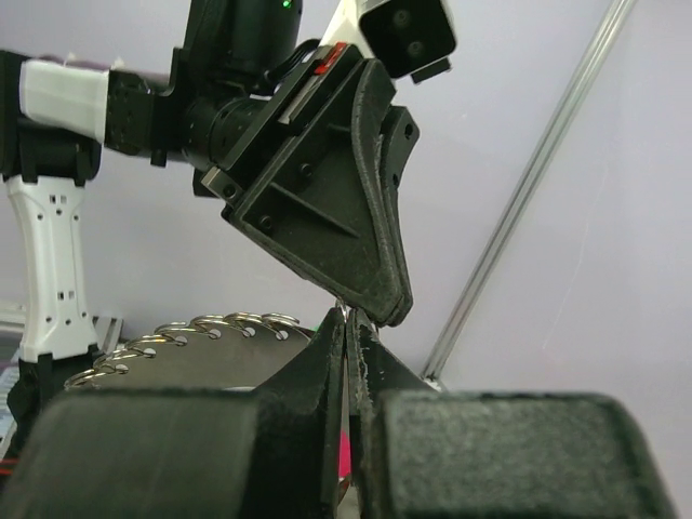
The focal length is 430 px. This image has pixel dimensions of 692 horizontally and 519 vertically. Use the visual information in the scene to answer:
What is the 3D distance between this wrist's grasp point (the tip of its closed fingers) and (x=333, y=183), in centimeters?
6.5

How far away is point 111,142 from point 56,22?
1.445 ft

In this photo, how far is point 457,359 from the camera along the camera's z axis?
1.035 m

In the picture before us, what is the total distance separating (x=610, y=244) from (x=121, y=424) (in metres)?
0.867

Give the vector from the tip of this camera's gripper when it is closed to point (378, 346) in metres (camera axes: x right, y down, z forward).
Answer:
(0.008, 0.002, -0.043)

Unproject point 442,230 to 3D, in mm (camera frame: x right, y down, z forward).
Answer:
(205, -74, 936)

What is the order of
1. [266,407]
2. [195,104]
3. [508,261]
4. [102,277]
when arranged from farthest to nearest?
[508,261]
[102,277]
[195,104]
[266,407]

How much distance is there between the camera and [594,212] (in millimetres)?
793

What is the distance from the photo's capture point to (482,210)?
946 millimetres

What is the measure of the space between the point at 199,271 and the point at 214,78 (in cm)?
59.4

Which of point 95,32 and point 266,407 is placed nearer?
point 266,407

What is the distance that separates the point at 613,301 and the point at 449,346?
1.379ft

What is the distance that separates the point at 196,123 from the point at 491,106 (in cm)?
73.0

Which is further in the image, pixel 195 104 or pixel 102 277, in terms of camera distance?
pixel 102 277

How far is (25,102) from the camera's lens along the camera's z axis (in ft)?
1.307

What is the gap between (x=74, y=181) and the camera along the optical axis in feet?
1.514

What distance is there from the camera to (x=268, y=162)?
7.88 inches

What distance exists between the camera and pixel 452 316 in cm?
104.6

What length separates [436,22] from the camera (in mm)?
213

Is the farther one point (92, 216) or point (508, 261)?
point (508, 261)

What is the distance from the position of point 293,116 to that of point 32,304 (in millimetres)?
422

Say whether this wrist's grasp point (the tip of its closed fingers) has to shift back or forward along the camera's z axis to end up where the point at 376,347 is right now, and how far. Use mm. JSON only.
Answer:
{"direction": "back", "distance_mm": 45}

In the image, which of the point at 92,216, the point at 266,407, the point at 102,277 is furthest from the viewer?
the point at 102,277

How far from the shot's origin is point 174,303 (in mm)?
815

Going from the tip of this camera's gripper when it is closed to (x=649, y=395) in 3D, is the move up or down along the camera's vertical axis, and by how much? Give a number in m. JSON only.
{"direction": "down", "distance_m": 0.183}

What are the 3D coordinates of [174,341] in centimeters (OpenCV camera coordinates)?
(-6.5, 2.8, 15.6)

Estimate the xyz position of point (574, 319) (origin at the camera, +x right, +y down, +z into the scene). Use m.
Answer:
(0.417, 0.102, 0.780)
